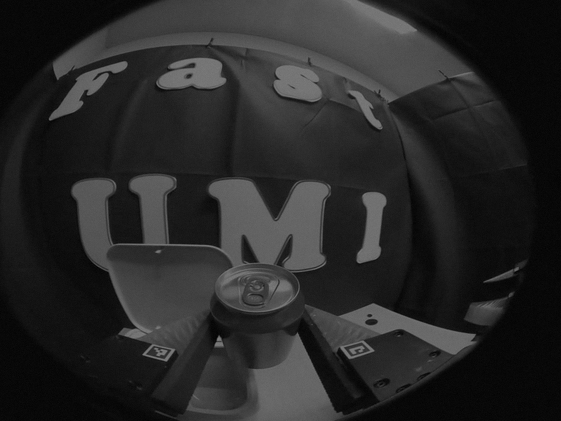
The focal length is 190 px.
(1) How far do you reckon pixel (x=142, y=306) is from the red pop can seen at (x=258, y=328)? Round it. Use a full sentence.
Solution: distance from pixel (x=142, y=306) to the red pop can seen at (x=258, y=328) is roughly 23 cm
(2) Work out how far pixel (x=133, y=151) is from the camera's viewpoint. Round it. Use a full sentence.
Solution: The camera is separated from pixel (x=133, y=151) by 36 cm.
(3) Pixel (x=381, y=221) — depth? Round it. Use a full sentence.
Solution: From where the picture was taken, pixel (x=381, y=221) is about 68 cm away.
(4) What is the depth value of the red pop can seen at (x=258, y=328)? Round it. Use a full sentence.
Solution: Seen from the camera, the red pop can seen at (x=258, y=328) lies at a depth of 9 cm.
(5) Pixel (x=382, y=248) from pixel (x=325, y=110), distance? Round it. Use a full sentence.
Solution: The Euclidean distance from pixel (x=382, y=248) to pixel (x=325, y=110) measures 65 cm.
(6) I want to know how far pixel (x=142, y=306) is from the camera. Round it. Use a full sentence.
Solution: The camera is separated from pixel (x=142, y=306) by 18 cm.
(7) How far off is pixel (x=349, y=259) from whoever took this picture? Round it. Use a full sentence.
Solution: The distance from the camera to pixel (x=349, y=259) is 63 cm.
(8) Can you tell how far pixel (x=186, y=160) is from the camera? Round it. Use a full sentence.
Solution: From the lens, pixel (x=186, y=160) is about 43 cm away.
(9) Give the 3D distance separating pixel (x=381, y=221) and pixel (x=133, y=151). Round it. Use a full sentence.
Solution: From pixel (x=381, y=221) to pixel (x=133, y=151) it is 89 cm.
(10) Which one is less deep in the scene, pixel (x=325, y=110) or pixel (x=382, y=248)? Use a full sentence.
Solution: Comparing how far pixel (x=325, y=110) and pixel (x=382, y=248) are from the camera, the nearer is pixel (x=325, y=110).
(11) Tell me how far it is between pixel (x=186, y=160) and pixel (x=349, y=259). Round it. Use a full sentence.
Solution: The estimated distance from pixel (x=349, y=259) to pixel (x=186, y=160) is 64 cm.
